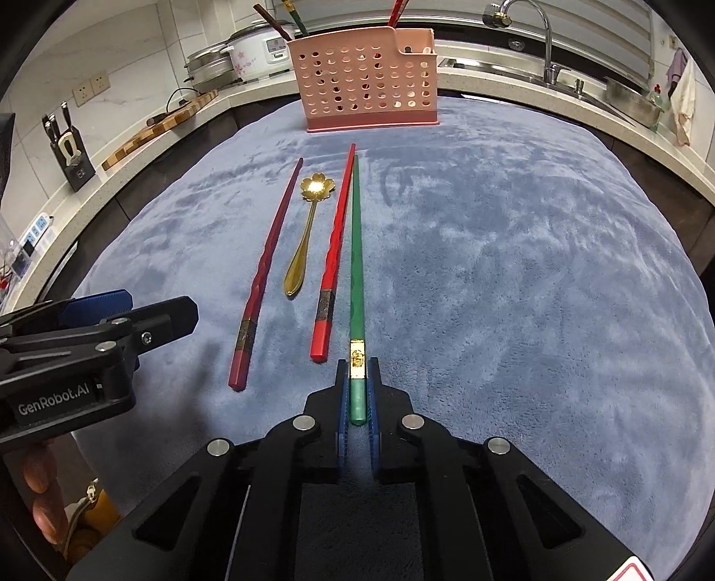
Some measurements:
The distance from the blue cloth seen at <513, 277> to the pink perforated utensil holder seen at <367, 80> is 11.8 inches.
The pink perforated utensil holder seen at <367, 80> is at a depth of 10.5 inches.
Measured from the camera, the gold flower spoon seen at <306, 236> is 7.4 inches away.
